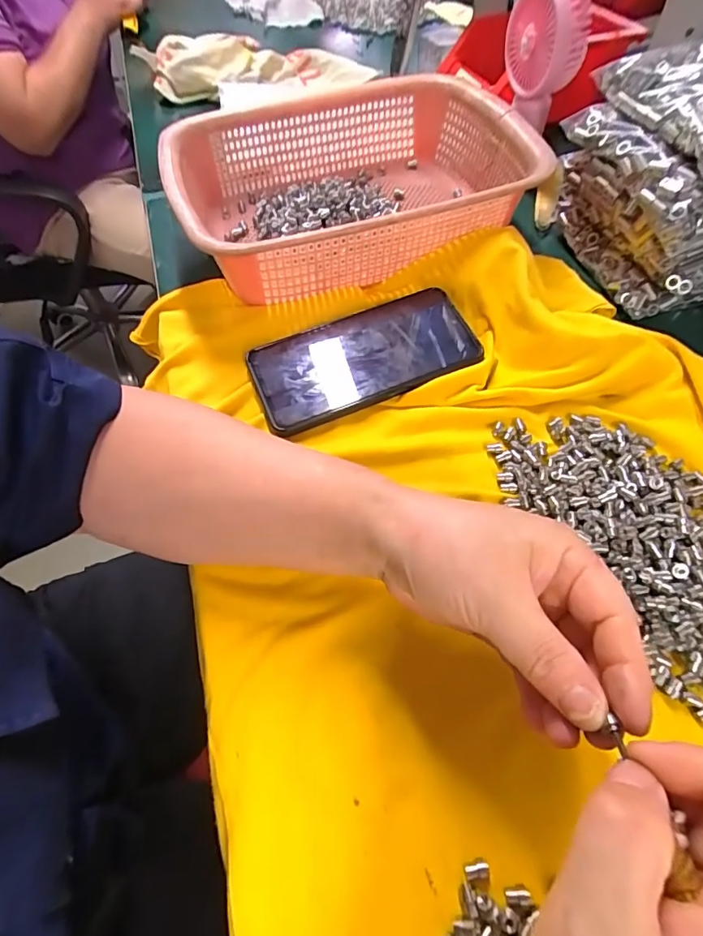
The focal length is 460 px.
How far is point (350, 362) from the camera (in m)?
0.34
